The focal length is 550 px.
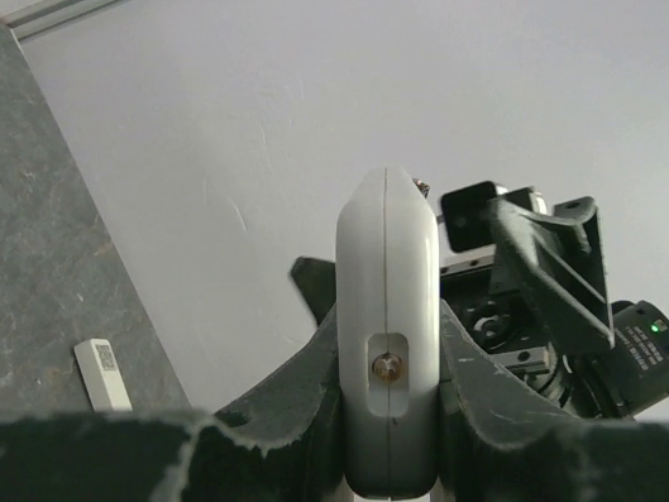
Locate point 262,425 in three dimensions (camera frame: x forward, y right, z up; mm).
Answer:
(73, -9, -23)

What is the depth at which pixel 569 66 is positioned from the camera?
31.02 inches

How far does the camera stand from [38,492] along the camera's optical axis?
0.035 m

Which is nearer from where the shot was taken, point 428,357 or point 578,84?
point 428,357

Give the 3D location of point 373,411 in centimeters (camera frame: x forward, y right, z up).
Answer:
(9.1, 0.7, -2.7)

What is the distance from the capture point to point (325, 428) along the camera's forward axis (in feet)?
0.274

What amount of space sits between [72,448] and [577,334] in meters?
0.209

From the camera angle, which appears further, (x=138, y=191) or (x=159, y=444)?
(x=138, y=191)

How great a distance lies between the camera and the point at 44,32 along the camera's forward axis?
2.657ft

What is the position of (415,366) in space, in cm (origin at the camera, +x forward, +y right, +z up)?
(8.9, 1.4, -1.9)

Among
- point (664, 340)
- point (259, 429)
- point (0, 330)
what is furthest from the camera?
point (0, 330)

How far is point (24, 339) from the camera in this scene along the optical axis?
0.512m

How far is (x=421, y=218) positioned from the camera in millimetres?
89

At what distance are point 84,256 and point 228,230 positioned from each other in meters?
0.195

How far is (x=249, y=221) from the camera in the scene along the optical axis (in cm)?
81.0

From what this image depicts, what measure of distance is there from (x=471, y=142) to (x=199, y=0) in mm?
443

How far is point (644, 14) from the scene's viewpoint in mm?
782

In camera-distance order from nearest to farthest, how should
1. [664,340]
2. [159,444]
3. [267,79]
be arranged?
[159,444] < [664,340] < [267,79]

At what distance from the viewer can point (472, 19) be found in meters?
0.792

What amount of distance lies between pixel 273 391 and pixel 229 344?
74.7cm

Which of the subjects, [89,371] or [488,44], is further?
[488,44]

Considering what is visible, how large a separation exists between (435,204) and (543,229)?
57.7cm

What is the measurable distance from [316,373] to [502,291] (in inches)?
7.95
